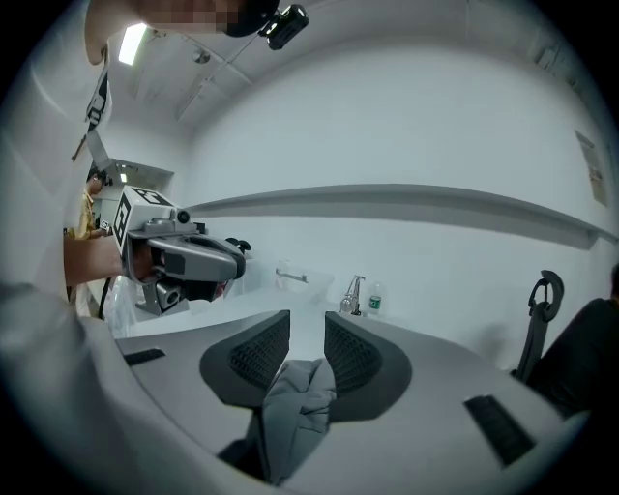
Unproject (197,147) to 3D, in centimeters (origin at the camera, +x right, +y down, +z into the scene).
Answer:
(-173.1, -154.5, 179.2)

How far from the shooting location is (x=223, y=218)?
5.115 feet

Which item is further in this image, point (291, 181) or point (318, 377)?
point (291, 181)

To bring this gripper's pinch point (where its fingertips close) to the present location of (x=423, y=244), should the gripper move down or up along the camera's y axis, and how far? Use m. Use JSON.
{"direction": "up", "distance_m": 0.048}

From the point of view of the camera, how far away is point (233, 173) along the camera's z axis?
1.234m

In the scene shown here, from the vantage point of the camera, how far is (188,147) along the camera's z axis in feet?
6.496

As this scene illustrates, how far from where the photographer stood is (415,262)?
27.26 inches

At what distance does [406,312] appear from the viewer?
0.705 m

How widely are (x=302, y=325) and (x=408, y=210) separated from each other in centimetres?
84.2

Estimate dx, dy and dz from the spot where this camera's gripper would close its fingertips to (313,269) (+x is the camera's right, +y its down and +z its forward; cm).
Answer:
(6.6, 12.9, 89.9)

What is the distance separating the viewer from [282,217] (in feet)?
3.721

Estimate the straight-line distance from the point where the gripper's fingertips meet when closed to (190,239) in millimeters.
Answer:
163

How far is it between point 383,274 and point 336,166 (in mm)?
671

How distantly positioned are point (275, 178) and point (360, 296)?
97.2cm

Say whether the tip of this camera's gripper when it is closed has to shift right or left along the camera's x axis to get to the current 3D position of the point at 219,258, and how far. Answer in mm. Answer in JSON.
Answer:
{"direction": "left", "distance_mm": 71}

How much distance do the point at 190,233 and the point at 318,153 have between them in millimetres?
869

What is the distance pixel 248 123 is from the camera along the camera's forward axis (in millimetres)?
1167

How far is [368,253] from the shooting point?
0.823m

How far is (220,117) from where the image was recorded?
1499 millimetres

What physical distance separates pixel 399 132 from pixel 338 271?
2.877 feet

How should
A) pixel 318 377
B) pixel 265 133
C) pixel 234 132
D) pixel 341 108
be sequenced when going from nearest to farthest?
pixel 318 377
pixel 341 108
pixel 265 133
pixel 234 132

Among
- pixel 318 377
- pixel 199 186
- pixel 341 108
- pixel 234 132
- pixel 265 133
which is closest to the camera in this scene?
pixel 318 377

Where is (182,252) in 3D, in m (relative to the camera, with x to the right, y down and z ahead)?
(-0.110, 0.009, 0.109)

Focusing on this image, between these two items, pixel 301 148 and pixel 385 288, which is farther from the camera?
pixel 301 148

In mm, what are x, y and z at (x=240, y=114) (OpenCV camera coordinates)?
(-731, -1451, 1253)

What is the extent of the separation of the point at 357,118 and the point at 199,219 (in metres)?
2.281

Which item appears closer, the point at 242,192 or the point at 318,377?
the point at 318,377
